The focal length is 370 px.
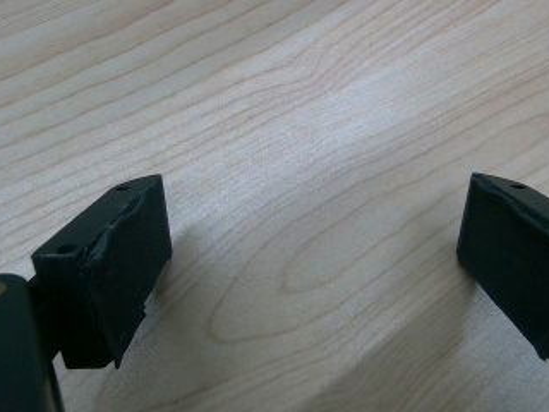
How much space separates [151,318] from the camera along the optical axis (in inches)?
3.79

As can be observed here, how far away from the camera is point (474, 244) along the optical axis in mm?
86

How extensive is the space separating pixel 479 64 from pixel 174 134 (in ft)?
0.357

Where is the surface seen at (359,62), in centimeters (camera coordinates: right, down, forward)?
(3.0, -5.1, 13.0)

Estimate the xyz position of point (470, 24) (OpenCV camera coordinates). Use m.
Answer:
(0.074, -0.068, 0.137)

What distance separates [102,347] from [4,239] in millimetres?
61

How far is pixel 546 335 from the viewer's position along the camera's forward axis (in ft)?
0.219

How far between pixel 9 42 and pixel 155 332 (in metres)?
0.120

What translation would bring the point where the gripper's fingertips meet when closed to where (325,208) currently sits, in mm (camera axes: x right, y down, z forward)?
(5, 5, 0)

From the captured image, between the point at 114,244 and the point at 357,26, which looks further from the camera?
the point at 357,26

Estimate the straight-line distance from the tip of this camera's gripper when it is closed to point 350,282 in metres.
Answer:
0.029

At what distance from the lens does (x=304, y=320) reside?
0.311ft

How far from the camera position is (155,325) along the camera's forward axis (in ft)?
0.314

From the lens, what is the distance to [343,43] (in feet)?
0.438

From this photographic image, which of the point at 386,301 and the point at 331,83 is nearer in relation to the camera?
the point at 386,301

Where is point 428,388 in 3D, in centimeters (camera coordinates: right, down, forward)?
(3.7, 4.4, 8.7)

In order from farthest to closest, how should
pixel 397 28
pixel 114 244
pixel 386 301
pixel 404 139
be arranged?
pixel 397 28 → pixel 404 139 → pixel 386 301 → pixel 114 244

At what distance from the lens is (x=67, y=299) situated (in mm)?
65

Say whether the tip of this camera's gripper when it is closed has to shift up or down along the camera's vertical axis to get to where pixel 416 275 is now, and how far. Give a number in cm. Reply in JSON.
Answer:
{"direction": "down", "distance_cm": 2.3}

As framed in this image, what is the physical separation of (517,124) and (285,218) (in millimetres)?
83

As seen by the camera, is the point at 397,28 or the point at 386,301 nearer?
the point at 386,301

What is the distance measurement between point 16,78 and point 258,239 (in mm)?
103

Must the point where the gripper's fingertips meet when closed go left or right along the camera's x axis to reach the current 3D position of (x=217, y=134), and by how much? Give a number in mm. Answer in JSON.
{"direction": "left", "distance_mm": 27}

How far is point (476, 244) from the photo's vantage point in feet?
0.280

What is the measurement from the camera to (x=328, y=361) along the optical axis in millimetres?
90

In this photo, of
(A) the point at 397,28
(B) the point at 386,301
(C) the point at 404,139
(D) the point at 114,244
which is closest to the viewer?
(D) the point at 114,244
